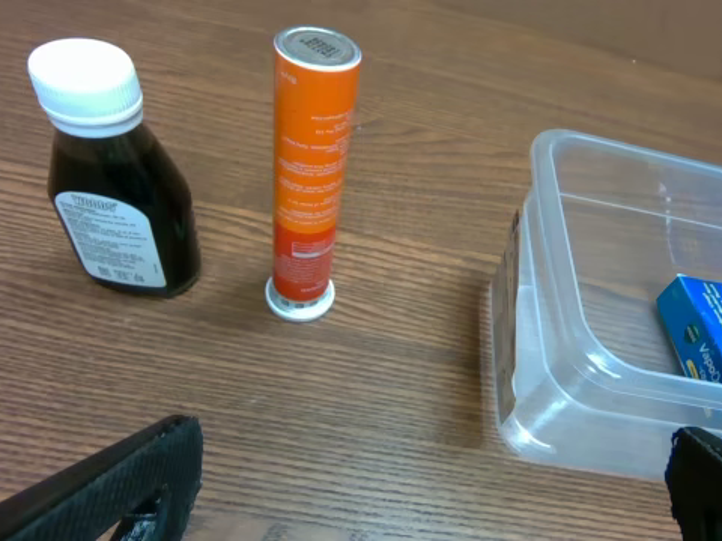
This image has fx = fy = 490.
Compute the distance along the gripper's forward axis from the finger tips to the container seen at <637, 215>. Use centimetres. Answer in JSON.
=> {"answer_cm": 17.4}
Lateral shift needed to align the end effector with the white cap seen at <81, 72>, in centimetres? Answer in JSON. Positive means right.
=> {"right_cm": -11.3}
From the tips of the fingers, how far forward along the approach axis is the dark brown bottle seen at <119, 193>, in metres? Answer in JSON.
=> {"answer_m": 0.106}
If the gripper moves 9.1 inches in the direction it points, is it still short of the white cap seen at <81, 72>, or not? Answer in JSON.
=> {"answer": false}
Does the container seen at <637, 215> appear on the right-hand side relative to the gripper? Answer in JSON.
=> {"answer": true}
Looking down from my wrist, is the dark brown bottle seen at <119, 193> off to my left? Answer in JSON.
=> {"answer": true}
